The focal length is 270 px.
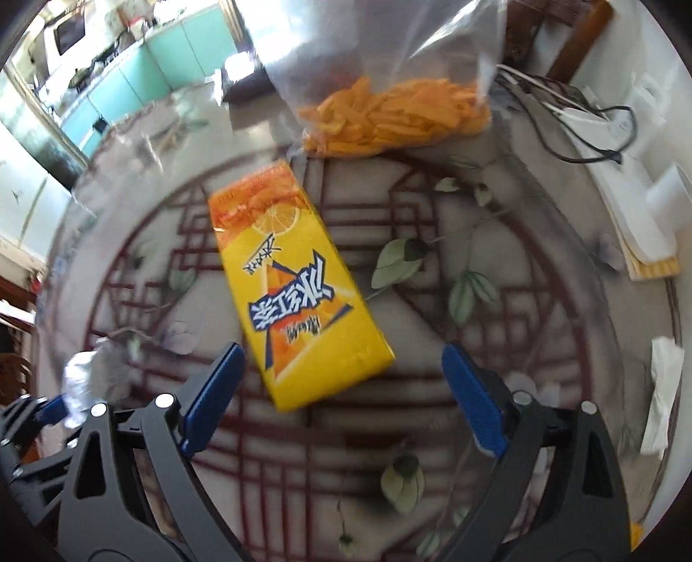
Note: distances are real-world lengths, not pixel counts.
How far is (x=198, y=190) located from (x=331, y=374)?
0.644ft

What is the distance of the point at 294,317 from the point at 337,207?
0.305ft

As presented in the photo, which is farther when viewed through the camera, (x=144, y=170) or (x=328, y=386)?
(x=144, y=170)

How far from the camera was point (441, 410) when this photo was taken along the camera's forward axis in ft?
0.419

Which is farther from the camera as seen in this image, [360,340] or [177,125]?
[177,125]

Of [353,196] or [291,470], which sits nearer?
[291,470]

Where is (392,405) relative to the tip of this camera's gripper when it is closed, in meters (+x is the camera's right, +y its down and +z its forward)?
(0.025, 0.038, 0.003)

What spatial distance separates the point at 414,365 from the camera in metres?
0.139

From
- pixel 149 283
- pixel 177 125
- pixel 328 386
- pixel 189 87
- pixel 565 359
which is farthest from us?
pixel 189 87

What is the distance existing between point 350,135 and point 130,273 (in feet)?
0.724

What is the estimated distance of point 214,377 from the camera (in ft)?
0.268

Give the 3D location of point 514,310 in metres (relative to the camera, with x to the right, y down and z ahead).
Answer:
(0.107, 0.025, 0.143)

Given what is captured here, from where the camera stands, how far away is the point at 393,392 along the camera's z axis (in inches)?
5.31

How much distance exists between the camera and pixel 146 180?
225 mm

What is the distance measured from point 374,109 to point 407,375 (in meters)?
0.178

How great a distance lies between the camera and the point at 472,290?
15.1cm

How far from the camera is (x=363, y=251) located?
167 millimetres

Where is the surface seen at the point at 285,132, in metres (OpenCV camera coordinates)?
(-0.055, -0.128, 0.218)

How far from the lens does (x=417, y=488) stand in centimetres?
11.1

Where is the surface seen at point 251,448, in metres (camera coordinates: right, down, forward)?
(-0.057, 0.108, 0.128)

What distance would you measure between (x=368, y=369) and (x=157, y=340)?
0.521 feet

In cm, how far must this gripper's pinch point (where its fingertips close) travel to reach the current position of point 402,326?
3.7

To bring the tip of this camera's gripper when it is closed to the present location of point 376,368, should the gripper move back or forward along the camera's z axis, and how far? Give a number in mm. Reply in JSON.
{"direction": "back", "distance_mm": 22}

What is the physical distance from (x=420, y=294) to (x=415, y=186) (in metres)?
0.080

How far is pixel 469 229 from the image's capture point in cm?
16.5

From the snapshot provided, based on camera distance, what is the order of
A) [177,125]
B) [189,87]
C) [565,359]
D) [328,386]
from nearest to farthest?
1. [328,386]
2. [565,359]
3. [177,125]
4. [189,87]

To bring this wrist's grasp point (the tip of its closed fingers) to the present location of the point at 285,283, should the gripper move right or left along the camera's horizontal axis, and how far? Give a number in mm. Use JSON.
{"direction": "left", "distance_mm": 29}
